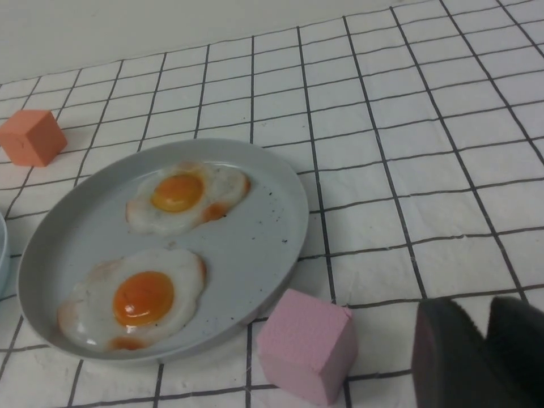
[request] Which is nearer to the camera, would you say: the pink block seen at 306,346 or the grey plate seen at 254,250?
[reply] the pink block
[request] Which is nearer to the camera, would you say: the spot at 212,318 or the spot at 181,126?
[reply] the spot at 212,318
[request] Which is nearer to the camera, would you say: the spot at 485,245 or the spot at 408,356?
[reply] the spot at 408,356
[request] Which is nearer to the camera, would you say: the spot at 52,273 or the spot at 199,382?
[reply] the spot at 199,382
